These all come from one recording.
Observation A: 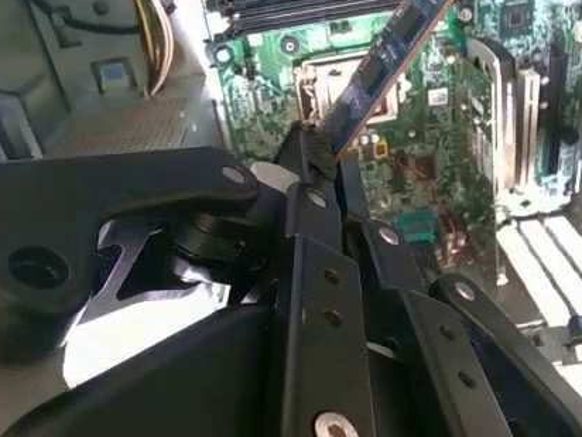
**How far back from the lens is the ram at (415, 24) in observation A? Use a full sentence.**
Seen from the camera, the ram at (415, 24) in observation A lies at a depth of 145 mm.

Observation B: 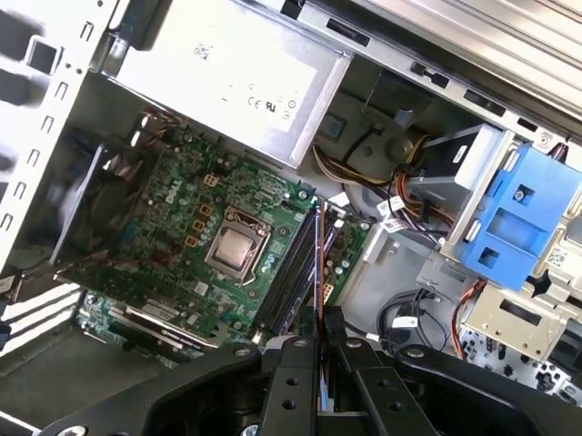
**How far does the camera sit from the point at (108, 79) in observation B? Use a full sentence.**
Relative to the camera, the point at (108, 79) in observation B sits at a depth of 232 mm.

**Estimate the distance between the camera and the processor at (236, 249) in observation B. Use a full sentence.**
The processor at (236, 249) in observation B appears at a camera distance of 377 mm.

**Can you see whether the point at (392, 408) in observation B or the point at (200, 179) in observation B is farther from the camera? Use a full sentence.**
Between the point at (392, 408) in observation B and the point at (200, 179) in observation B, the greater distance from the camera belongs to the point at (200, 179) in observation B.

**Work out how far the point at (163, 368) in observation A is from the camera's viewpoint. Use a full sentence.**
The point at (163, 368) in observation A sits 70 mm from the camera.

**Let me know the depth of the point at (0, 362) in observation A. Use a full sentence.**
The point at (0, 362) in observation A has a depth from the camera of 67 mm.

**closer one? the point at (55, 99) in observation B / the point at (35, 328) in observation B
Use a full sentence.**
In the depth comparison of the point at (55, 99) in observation B and the point at (35, 328) in observation B, the closer one is the point at (55, 99) in observation B.

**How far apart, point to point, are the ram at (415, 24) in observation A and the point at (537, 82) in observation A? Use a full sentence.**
Going straight from the ram at (415, 24) in observation A to the point at (537, 82) in observation A covers 254 mm.

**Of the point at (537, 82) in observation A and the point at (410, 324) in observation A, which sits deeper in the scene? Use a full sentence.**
Of the point at (537, 82) in observation A and the point at (410, 324) in observation A, the one with the larger depth is the point at (537, 82) in observation A.

